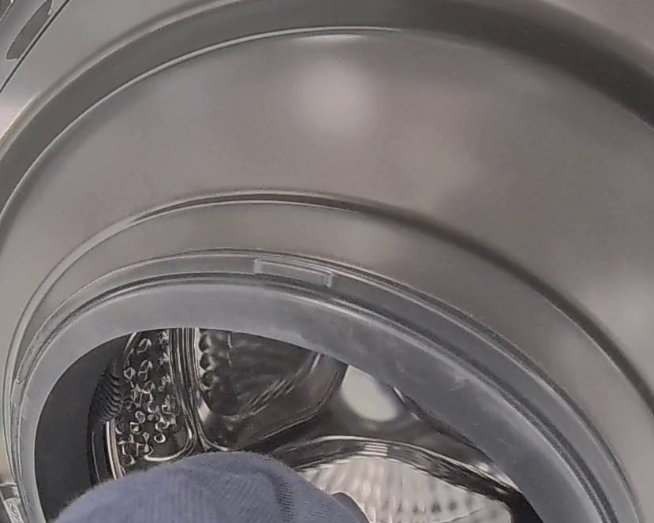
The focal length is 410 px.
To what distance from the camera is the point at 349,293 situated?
0.10 m

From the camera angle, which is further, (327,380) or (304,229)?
(327,380)

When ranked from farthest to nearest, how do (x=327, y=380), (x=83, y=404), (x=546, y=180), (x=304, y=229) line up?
(x=327, y=380)
(x=83, y=404)
(x=304, y=229)
(x=546, y=180)

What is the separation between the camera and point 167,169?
0.397 feet

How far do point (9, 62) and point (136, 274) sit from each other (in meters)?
0.10

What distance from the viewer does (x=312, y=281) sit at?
4.20 inches

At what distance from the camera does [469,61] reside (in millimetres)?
90

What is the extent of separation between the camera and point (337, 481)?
1.453 ft

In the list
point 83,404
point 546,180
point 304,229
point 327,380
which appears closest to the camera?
point 546,180

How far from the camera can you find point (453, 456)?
39.3cm

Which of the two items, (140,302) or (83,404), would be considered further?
(83,404)

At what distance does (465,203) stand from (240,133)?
0.195 feet

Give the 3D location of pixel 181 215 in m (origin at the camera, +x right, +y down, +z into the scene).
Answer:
(-0.044, -0.015, 0.123)

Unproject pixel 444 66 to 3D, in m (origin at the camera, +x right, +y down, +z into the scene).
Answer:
(0.027, -0.043, 0.092)

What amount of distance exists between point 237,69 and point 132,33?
1.42 inches

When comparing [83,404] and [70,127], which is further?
[83,404]

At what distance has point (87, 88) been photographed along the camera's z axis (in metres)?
0.12

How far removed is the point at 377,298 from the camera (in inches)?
4.05

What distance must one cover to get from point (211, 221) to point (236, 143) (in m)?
0.02

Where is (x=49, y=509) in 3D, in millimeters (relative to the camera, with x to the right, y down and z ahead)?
(-164, 149, 178)

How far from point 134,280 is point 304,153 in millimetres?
67

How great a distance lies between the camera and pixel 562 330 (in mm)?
95

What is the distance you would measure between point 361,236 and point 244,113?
0.147 feet
